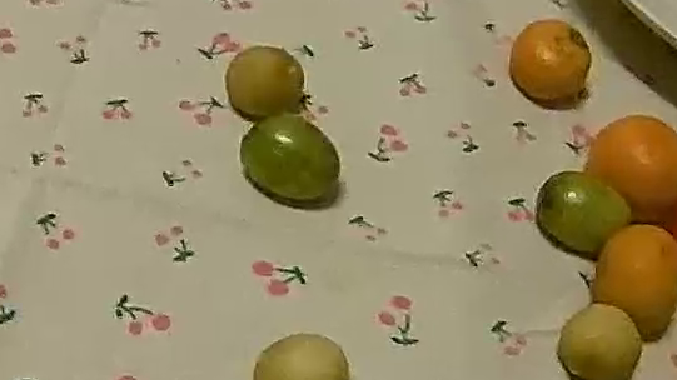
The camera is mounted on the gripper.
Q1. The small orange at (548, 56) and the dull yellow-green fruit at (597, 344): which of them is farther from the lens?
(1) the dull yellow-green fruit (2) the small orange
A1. 2

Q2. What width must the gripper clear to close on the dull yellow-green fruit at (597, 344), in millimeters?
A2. 27 mm.

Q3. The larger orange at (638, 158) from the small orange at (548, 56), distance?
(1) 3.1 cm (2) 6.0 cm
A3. 2

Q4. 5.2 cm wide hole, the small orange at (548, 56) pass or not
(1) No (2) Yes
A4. 2

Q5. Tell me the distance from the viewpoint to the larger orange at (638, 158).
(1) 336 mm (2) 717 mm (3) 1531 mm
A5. 1

